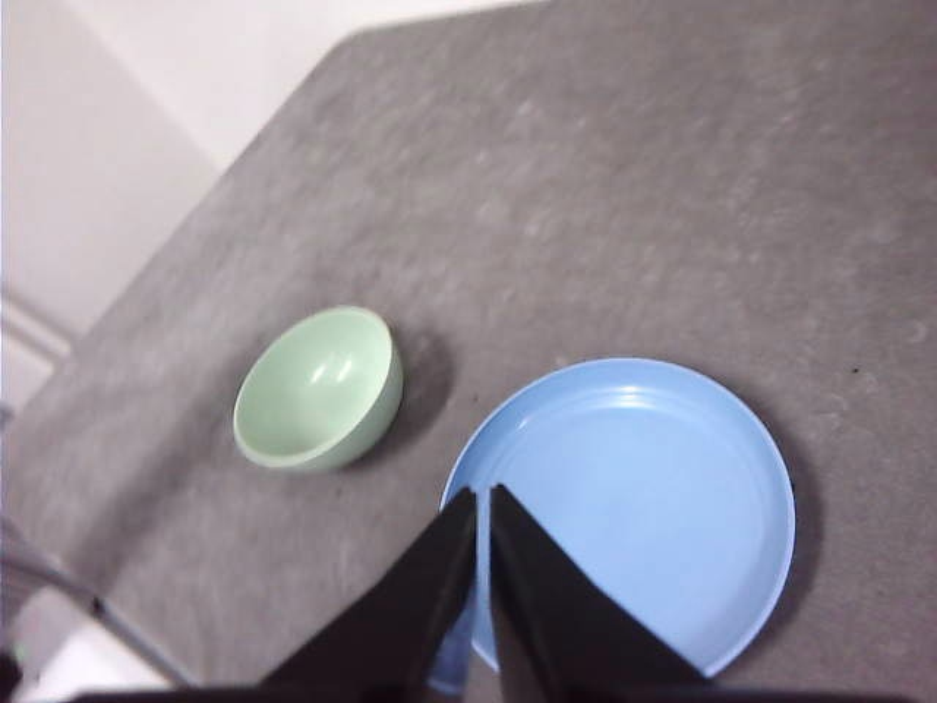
On which side, left or right, of the fingers is the green bowl at (319, 394)? Use a full sentence.
Answer: With respect to the fingers, the green bowl at (319, 394) is located on the left.
On which side, left or right, of the fingers is the plate at (639, 462)? Use a full sentence.
Answer: With respect to the fingers, the plate at (639, 462) is located on the right.
please estimate depth for the green bowl at (319, 394)
I need it in mm. Use a full sentence.
Answer: The distance between the lens and the green bowl at (319, 394) is 549 millimeters.
How far forward is the plate at (639, 462), measured from the fingertips along where the gripper points? I need it in mm. Use a full sentence.
Answer: Measured along the approach axis, the fingertips are short of the plate at (639, 462) by 239 millimeters.
